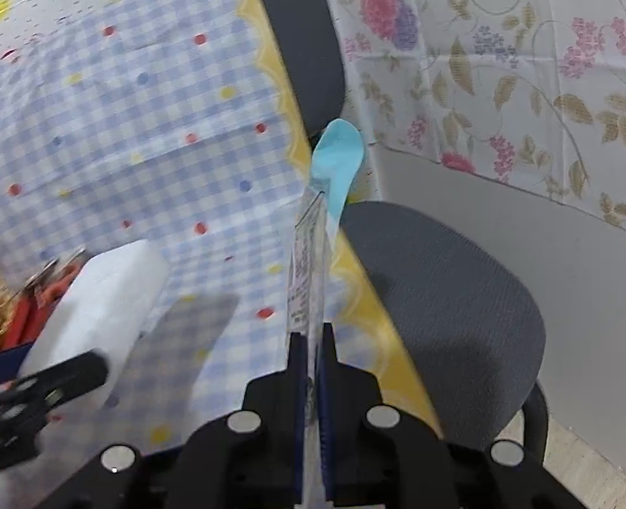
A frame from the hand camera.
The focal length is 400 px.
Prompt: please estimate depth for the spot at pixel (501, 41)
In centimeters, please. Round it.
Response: 40 cm.

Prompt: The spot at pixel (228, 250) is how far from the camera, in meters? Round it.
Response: 0.46 m.

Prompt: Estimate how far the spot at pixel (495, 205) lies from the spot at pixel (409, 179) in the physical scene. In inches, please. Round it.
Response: 9 in.

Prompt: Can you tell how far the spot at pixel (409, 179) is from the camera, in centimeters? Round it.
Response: 74 cm.

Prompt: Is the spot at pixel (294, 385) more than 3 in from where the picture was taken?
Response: Yes.

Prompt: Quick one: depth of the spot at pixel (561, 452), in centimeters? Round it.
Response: 53 cm.

